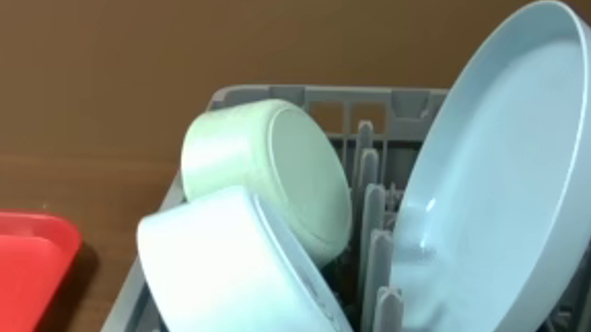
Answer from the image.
Between the spot at [231, 256] and the spot at [108, 273], the one lying at greater depth is the spot at [108, 273].
The distance between the lens and the spot at [421, 186] is 421 mm.
Between the spot at [151, 324] and the spot at [87, 157], the one that lies farther from the camera is the spot at [87, 157].
The spot at [66, 269] sits 440 mm from the camera.
The range from the camera to the spot at [571, 256] is 253 mm.
The straight-line distance between the spot at [571, 256] and the spot at [231, 256] is 122 mm.
The segment joining the spot at [151, 324] and the spot at [421, 186] has a length of 194 mm.
